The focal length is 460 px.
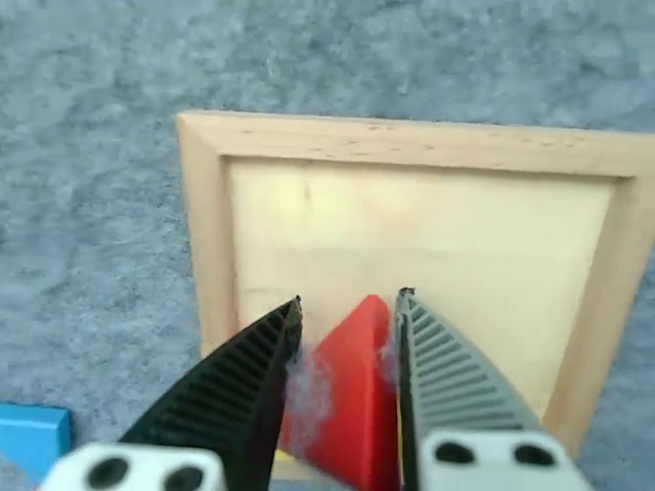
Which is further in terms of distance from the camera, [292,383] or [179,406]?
[292,383]

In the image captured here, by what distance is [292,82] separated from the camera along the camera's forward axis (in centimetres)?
11.7

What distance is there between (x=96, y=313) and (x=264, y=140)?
7.8 cm

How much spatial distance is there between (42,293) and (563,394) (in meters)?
0.162

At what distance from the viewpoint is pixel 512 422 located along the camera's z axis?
8.2 centimetres

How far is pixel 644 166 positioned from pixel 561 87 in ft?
0.092

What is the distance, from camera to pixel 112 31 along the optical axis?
0.113 m

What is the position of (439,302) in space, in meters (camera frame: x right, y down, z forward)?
(0.033, 0.017, 0.137)

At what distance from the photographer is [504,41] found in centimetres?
11.2

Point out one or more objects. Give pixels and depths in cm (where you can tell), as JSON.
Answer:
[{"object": "red triangle", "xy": [353, 393]}, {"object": "tray", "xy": [409, 134], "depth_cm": 11.3}]

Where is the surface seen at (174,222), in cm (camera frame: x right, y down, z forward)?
(-4.3, -0.6, 13.2)

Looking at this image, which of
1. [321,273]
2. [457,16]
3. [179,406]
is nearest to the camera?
[179,406]

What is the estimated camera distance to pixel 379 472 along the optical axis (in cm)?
10.2

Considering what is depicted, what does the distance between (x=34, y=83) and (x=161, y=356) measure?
0.281 feet

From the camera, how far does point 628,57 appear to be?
0.368 ft

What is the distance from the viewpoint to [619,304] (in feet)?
0.425

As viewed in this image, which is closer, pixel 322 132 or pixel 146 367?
pixel 322 132

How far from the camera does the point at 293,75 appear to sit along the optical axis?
4.56 inches
